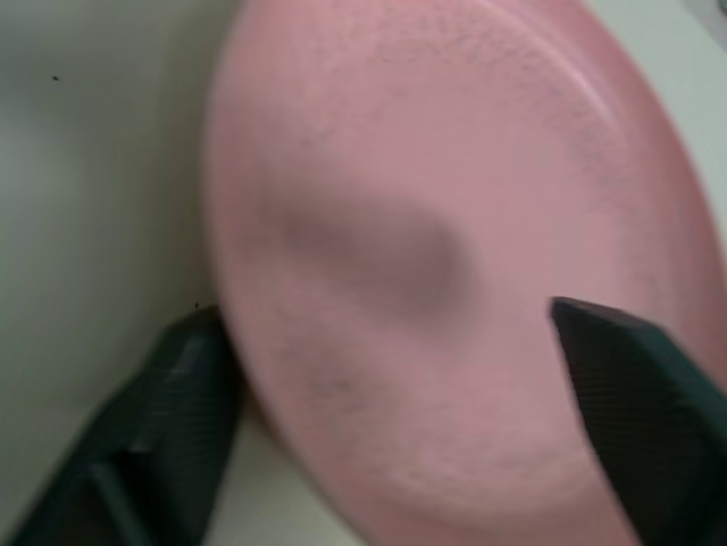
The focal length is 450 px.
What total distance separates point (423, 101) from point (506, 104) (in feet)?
0.135

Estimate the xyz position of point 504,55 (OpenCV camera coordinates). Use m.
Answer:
(0.053, -0.083, 0.166)

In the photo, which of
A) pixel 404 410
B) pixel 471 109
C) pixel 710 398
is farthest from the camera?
pixel 471 109

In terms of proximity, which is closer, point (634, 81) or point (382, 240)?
point (382, 240)

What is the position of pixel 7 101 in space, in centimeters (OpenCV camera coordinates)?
(-6.9, -3.4, 8.5)

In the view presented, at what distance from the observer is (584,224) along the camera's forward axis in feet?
0.568

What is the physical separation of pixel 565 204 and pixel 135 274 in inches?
5.86

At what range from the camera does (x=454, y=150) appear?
14.3cm

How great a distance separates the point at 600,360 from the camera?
83mm

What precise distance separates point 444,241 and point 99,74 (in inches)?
3.68

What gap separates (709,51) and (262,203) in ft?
1.119

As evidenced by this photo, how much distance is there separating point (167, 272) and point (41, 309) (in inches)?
0.88

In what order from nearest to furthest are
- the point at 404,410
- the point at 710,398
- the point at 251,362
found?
the point at 710,398 < the point at 251,362 < the point at 404,410

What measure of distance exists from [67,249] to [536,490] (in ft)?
0.414

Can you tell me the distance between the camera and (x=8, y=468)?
73mm

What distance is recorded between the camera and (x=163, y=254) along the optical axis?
0.297 feet

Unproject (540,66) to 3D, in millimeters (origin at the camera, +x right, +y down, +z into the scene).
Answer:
(70, -84, 176)

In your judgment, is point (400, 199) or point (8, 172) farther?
point (400, 199)

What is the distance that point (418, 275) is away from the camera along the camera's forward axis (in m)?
0.122

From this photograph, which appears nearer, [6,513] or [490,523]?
[6,513]

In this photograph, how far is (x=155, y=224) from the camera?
3.60 inches

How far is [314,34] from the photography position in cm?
11.8

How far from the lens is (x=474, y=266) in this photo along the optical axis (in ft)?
0.437
